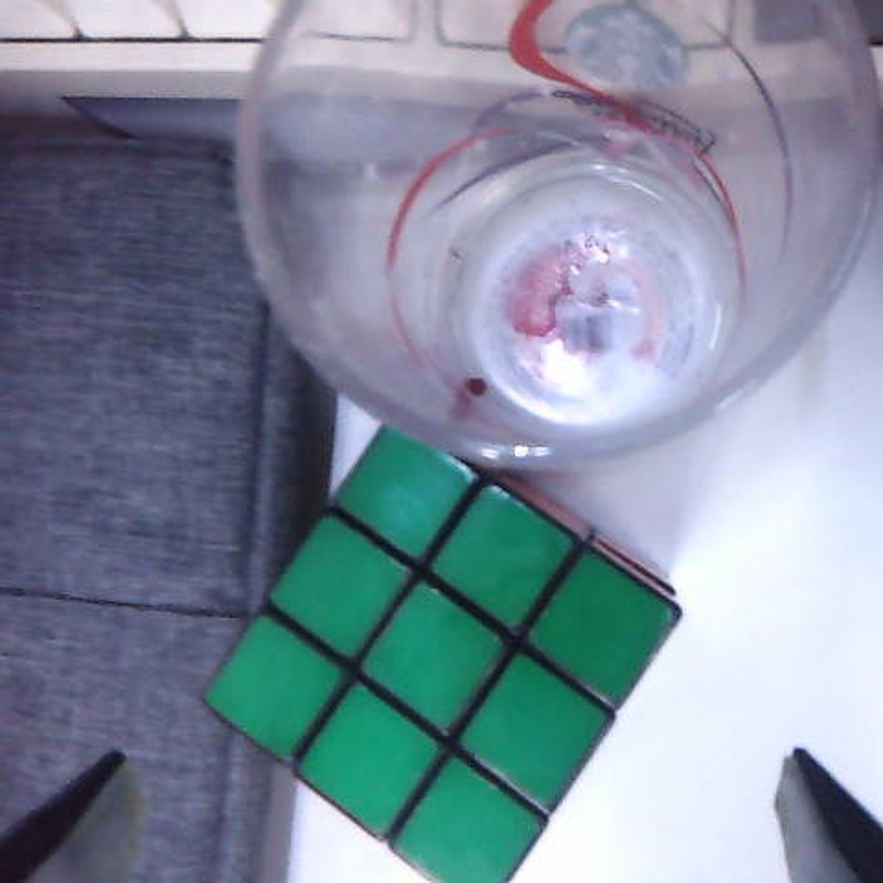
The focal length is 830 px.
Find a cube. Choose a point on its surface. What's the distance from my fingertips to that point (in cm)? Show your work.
Where the fingertips would meet: at (458, 764), depth ~ 9.6 cm
Cube: at (275, 681), depth ~ 16.7 cm
Ahead = object depth - fingertip depth = 16.7 - 9.6 = 7.1 cm
Right of the fingertips ~ -4.3 cm
Down from the fingertips ~ 1.1 cm
Straight-line distance = sqrt(ahead**2 + right**2 + down**2) = sqrt(7.1**2 + (-4.3)**2 + 1.1**2) = 8.4 cm
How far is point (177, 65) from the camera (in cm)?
16.9
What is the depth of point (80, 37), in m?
0.174
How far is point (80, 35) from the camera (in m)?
0.174
